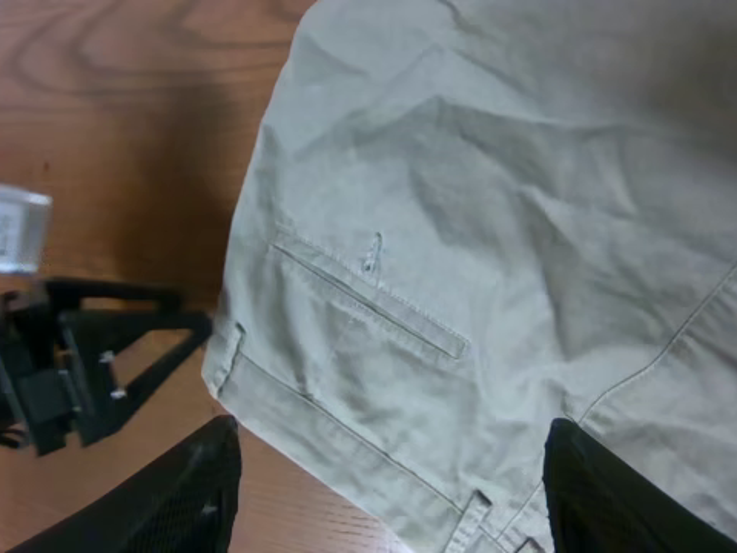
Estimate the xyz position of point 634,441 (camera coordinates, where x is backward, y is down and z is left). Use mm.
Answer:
(-233, 80, -129)

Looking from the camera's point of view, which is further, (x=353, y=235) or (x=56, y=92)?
(x=56, y=92)

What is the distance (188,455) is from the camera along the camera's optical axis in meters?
0.076

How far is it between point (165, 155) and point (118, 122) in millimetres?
60

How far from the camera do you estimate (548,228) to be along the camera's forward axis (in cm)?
25.5

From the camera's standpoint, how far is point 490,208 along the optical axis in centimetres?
26.9

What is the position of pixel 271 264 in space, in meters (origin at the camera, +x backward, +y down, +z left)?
(-0.330, -0.008, 0.063)

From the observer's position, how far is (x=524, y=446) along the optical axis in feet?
0.839

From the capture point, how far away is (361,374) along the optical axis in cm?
29.8

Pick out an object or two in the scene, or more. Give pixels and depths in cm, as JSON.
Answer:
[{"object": "waistband", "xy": [337, 430], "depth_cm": 30.4}]

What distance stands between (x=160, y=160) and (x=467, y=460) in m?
0.300

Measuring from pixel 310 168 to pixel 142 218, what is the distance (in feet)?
0.493

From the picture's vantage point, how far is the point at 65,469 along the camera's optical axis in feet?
1.339

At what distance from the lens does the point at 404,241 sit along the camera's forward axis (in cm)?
29.0

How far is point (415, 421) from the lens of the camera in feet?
0.926

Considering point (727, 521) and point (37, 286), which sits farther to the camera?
point (37, 286)

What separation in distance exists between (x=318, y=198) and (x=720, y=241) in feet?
0.718

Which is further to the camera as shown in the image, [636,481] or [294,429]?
[294,429]
